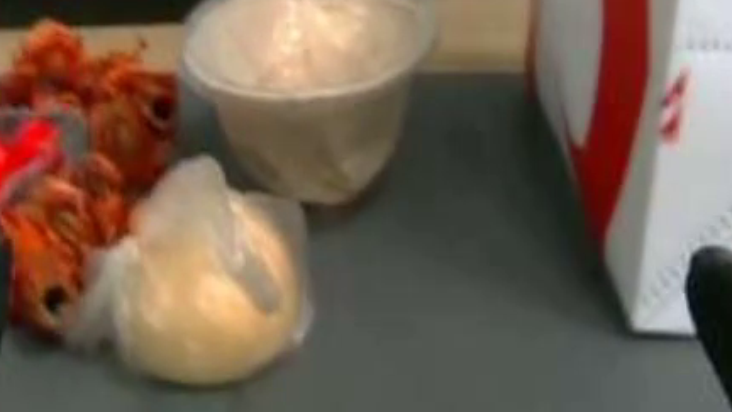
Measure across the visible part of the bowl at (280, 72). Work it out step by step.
Actual size ≈ 13.7 cm
Endpoints: (185, 41), (404, 114)
Size in pixels = √((404 − 185)² + (114 − 41)²) = 231 px
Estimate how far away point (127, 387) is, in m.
0.34
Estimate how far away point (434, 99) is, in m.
0.58
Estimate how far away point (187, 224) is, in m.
0.33
